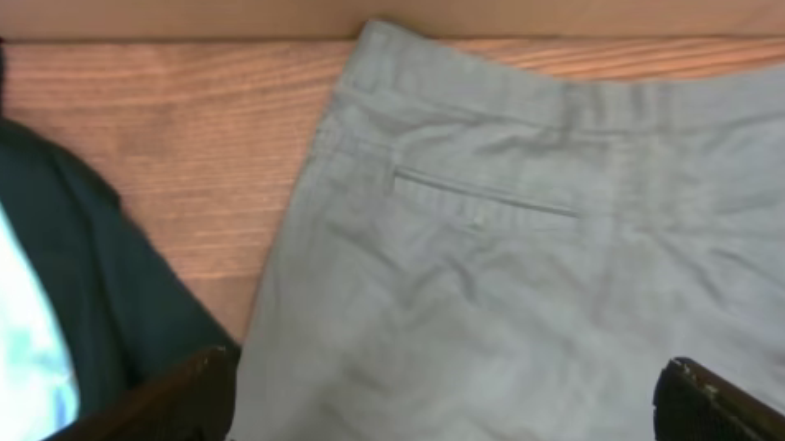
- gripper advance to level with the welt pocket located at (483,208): 0.26 metres
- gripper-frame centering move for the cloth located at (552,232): Right 0.07 metres; down 0.12 metres
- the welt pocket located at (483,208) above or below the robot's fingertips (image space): Above
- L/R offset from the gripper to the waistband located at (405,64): Left 0.03 metres
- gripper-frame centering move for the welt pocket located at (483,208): Right 0.02 metres; down 0.11 metres
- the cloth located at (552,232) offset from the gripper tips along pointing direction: 0.26 metres
